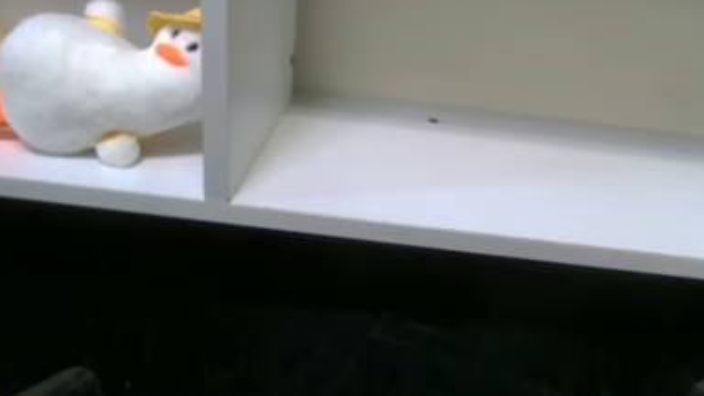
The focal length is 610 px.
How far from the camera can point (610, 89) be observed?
471 millimetres

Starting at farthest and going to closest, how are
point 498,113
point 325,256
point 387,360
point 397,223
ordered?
point 498,113, point 325,256, point 387,360, point 397,223

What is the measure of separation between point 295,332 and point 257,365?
0.035m

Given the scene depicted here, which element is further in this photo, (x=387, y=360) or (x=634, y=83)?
(x=634, y=83)

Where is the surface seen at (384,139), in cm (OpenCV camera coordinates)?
(2.3, -4.1, 41.9)

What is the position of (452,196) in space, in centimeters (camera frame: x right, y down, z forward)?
(5.9, -0.1, 35.2)

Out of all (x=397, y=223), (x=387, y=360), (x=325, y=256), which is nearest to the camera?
(x=397, y=223)

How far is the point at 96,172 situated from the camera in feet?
1.078

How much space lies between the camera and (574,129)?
0.473 metres

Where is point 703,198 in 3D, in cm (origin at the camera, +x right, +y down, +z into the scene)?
(23.5, 0.0, 38.7)

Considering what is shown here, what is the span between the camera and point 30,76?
319 mm

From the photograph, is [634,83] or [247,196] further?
[634,83]

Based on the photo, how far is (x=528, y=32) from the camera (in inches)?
17.97

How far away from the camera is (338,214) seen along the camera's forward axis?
0.317 m

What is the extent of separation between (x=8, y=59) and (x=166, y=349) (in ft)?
0.575

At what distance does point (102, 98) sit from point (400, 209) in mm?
167

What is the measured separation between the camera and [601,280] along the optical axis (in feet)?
1.407

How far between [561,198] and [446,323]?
0.106 metres

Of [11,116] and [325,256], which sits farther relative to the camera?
[325,256]

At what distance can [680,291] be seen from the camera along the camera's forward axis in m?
0.422

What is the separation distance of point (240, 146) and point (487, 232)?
0.140 meters

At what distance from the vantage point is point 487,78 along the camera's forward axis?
47.5 cm

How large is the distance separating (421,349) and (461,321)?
40mm
